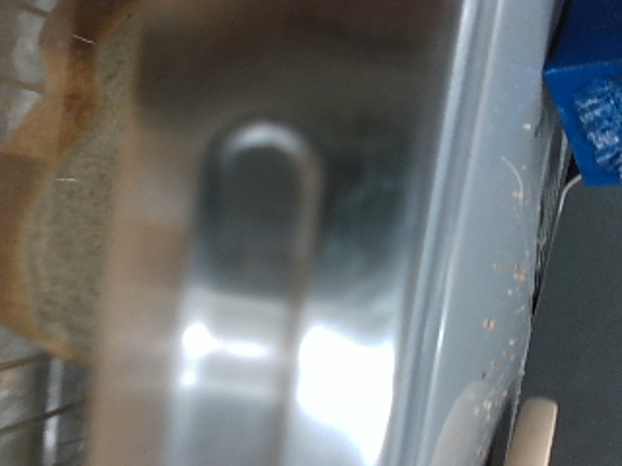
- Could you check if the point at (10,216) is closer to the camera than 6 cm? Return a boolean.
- False
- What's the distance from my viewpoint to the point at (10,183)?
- 13.8 cm.
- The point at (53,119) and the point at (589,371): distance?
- Estimated: 34.7 cm.
